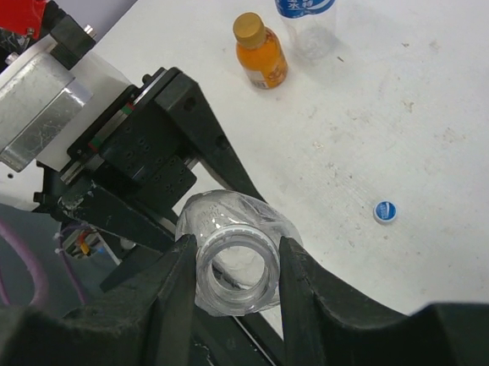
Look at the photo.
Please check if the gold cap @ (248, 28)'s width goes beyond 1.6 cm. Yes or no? yes
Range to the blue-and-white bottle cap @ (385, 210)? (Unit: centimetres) I'd estimate 48 cm.
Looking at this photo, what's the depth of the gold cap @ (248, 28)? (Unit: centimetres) About 47 cm from the camera.
